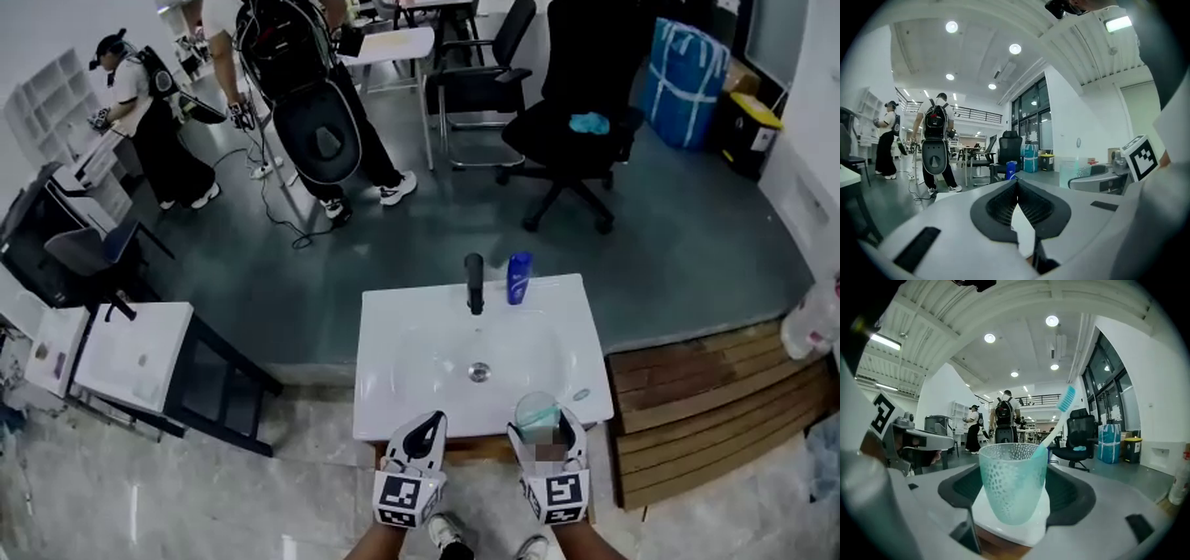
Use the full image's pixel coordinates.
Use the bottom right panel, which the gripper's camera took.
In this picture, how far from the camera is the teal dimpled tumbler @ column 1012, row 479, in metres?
The depth is 0.06 m.
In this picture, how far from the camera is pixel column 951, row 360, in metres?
The depth is 3.96 m.
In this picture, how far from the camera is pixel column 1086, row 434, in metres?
The depth is 1.05 m.
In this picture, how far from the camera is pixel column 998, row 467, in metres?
The depth is 0.06 m.
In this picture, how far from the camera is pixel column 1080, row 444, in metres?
The depth is 1.09 m.
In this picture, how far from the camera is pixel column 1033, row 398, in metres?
The depth is 6.21 m.
